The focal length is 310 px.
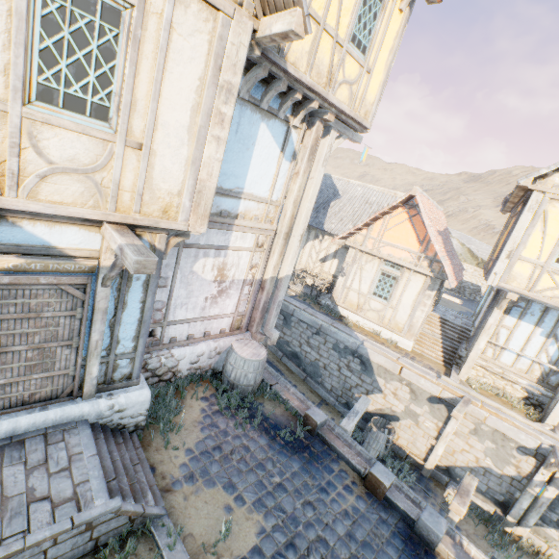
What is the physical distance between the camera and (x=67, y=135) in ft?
11.0

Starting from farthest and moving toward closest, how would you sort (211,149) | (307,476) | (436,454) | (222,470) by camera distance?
(436,454) > (307,476) > (222,470) > (211,149)

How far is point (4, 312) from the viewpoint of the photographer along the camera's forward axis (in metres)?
3.77

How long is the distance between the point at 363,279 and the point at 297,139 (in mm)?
8723

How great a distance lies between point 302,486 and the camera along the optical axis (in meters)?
5.87

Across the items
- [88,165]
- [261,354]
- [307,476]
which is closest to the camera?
[88,165]

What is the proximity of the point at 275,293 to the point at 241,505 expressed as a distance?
4966 mm

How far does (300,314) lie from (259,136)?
9.02 m

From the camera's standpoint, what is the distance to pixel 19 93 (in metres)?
2.94

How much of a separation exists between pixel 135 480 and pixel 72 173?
442cm

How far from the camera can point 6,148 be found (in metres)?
3.07

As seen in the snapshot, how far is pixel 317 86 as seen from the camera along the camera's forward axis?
6004 millimetres

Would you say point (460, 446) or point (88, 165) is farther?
point (460, 446)

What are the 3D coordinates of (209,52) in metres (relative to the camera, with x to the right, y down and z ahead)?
(-0.92, -2.96, 3.91)

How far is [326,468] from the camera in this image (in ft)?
21.1

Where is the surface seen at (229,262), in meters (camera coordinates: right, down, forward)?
(-1.19, -0.41, 7.17)

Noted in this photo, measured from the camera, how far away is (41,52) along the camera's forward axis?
2.95 metres

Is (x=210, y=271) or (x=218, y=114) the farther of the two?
(x=210, y=271)

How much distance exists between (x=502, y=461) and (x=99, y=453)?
12132 mm

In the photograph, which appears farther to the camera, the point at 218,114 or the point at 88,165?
the point at 218,114

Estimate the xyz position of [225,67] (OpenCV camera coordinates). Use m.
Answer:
(-0.74, -2.90, 4.12)

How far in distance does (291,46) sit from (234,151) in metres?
2.02

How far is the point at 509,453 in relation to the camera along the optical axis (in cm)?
1042
